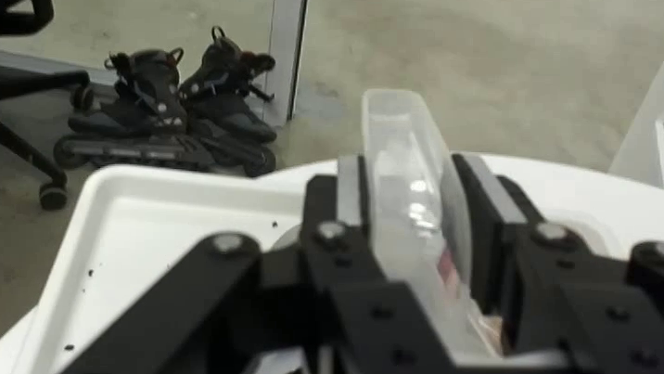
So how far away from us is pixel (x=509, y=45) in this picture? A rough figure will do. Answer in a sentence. In camera coordinates, pixel (x=509, y=45) has a depth of 237 cm.
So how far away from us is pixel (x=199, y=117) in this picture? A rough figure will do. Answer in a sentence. In camera coordinates, pixel (x=199, y=117) has a depth of 165 cm.
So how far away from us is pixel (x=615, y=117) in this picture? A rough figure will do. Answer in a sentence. In camera coordinates, pixel (x=615, y=117) has a depth of 210 cm.
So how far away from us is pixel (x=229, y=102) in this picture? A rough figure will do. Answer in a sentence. In camera coordinates, pixel (x=229, y=102) has a depth of 166 cm.
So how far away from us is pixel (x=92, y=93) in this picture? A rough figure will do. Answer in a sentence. In camera coordinates, pixel (x=92, y=93) has a depth of 163 cm.
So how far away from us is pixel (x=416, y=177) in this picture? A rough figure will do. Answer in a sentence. In camera coordinates, pixel (x=416, y=177) has a depth of 16 cm.
